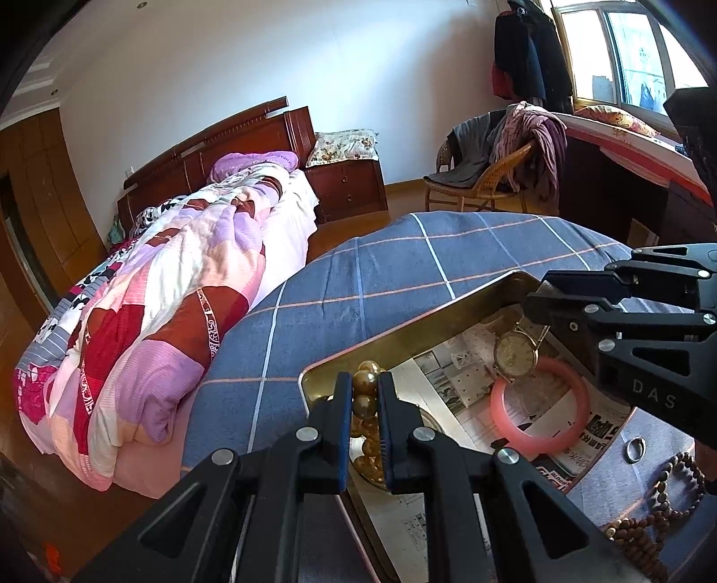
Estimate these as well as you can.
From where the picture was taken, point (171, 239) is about 0.663 m away.
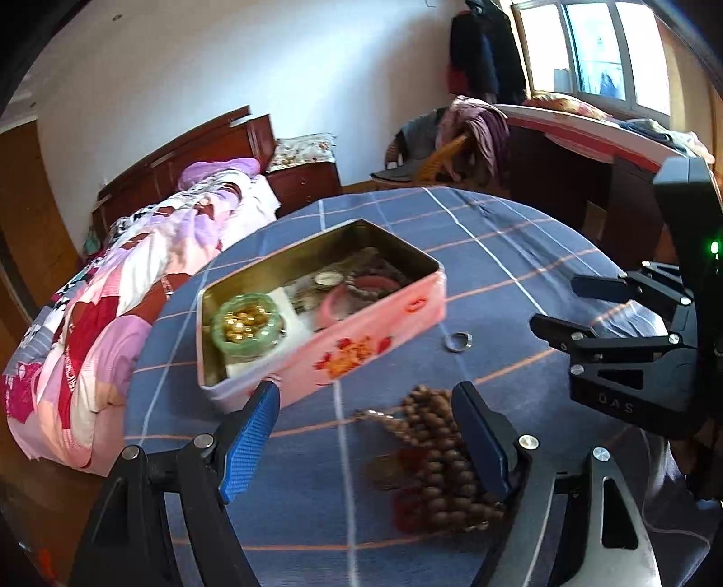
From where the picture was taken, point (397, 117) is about 1.997 m away.
